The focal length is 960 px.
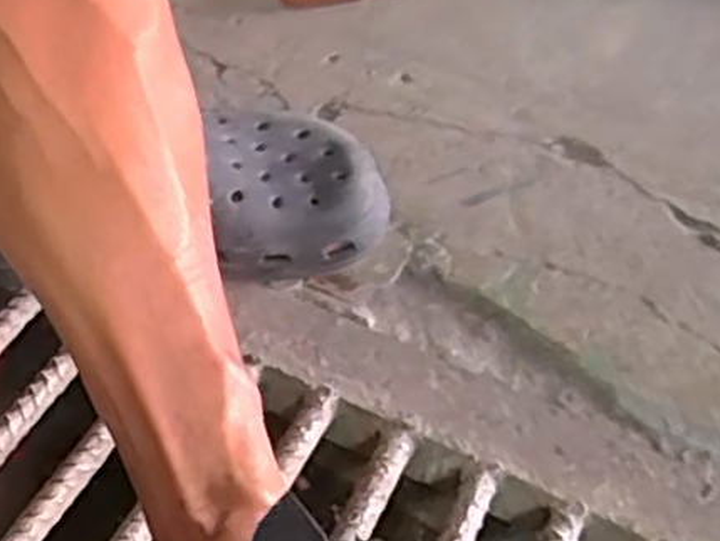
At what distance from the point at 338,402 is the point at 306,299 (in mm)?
73

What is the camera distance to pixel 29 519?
47.2cm

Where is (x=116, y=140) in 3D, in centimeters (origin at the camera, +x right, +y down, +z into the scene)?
(-8.0, -4.3, 30.7)

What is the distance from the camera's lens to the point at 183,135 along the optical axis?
1.077 feet

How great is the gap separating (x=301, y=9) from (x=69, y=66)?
423 mm

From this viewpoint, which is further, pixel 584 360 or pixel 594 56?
pixel 594 56

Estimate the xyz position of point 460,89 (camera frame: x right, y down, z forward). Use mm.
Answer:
(68, -123, 658)

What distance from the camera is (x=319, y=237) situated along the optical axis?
0.55 metres

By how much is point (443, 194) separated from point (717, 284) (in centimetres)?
16.6

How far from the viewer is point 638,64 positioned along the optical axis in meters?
0.70

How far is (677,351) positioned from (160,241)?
13.44 inches

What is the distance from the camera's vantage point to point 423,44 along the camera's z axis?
2.248 ft

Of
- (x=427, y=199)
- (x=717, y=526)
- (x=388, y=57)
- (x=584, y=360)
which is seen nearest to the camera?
(x=717, y=526)

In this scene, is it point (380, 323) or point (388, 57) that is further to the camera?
point (388, 57)

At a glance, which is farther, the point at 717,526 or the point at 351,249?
the point at 351,249

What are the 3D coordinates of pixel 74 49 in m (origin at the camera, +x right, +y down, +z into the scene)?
(-0.093, -0.072, 0.304)

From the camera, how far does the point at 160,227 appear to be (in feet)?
1.03

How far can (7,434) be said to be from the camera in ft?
1.66

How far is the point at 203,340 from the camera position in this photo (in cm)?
31.6

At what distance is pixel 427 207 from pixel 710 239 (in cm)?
16.8

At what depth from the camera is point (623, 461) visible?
0.52m

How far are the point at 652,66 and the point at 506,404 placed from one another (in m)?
0.31

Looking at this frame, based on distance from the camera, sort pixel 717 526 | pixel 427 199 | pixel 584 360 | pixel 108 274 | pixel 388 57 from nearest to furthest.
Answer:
pixel 108 274
pixel 717 526
pixel 584 360
pixel 427 199
pixel 388 57
